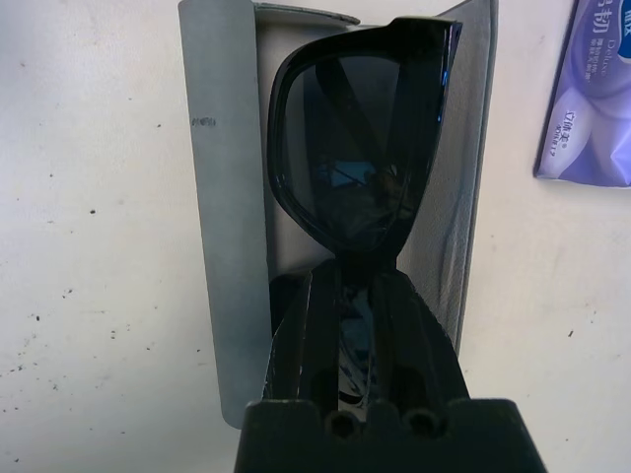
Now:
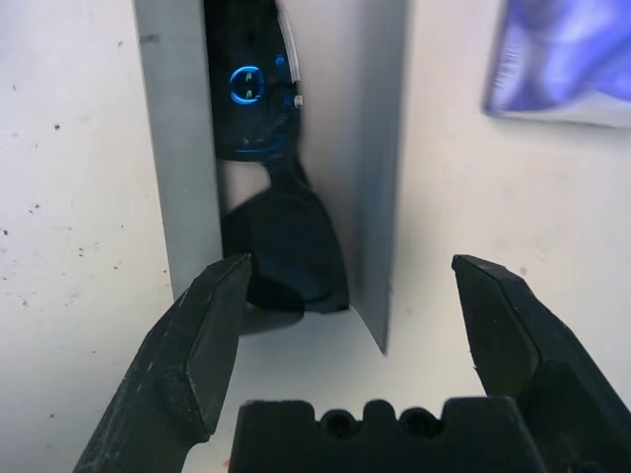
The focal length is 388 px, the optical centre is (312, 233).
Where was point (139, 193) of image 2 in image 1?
[174, 274]
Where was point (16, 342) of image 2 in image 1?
[44, 426]
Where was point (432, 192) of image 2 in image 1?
[477, 259]
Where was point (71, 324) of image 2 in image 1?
[101, 406]
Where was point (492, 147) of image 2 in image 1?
[542, 210]
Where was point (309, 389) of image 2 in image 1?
hidden
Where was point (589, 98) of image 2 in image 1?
out of view
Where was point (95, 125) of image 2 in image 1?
[131, 209]
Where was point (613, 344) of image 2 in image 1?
out of view
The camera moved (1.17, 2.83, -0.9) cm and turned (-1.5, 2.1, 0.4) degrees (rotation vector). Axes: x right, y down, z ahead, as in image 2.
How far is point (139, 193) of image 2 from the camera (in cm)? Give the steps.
In image 1: (174, 274)
Lens distortion: small
Corrected for the turn = (174, 274) rotated by (1.5, -2.1, -0.4) degrees = (158, 265)
Shift in y = 265 − 193 = 72 px
Pixels from centre = 265 − 233 = 32 px
Depth = (focal length × move down − pixels from centre × move ahead) ÷ shift = (388 × 2.83 − 32 × (-0.9)) ÷ 72 = (1098.04 − (-28.8)) ÷ 72 = 1126.84 ÷ 72 = 15.7 cm
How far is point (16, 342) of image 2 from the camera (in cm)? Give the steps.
In image 1: (44, 426)
Lens distortion: too large to triangulate
Depth by eye ≈ 15.9 cm
